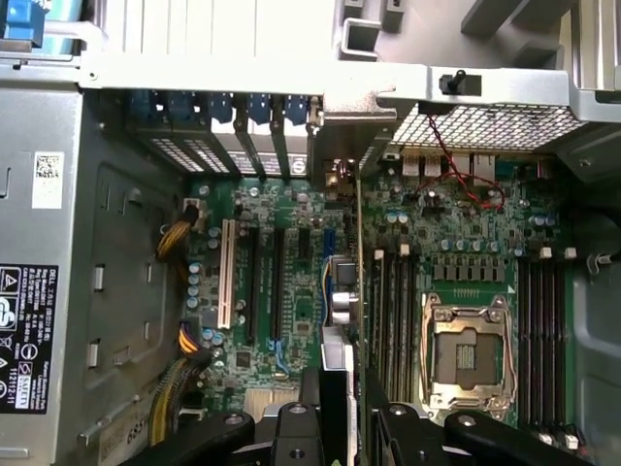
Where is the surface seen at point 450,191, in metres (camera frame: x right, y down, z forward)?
(0.119, -0.039, 0.323)

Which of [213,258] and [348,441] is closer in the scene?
[348,441]

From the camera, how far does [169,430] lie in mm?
234

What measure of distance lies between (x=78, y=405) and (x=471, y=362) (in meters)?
0.277

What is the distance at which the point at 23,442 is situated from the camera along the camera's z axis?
0.163 m

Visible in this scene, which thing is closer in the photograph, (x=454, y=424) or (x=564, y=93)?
(x=454, y=424)

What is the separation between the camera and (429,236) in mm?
320

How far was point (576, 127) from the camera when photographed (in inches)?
9.40

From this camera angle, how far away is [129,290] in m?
0.229

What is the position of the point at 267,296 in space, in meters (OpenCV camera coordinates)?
(-0.035, 0.049, 0.315)

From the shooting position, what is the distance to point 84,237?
0.180 meters

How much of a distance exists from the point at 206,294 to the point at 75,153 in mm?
166

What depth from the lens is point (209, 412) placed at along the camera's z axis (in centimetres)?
30.7

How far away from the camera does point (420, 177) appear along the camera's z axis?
32.1 centimetres

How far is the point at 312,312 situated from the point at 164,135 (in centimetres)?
17.6

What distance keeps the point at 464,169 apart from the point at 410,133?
0.063m

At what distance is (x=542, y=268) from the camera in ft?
1.038

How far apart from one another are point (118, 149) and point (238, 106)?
0.070 meters

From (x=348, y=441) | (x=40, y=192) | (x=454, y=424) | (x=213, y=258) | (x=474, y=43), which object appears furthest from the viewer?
(x=474, y=43)

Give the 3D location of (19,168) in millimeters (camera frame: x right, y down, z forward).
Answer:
(-131, -31, 170)

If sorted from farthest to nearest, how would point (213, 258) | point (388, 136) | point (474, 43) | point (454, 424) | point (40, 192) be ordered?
point (474, 43) > point (213, 258) > point (388, 136) > point (40, 192) > point (454, 424)

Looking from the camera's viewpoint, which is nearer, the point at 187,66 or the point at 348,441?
the point at 348,441

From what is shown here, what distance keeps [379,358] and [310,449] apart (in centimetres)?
24.2
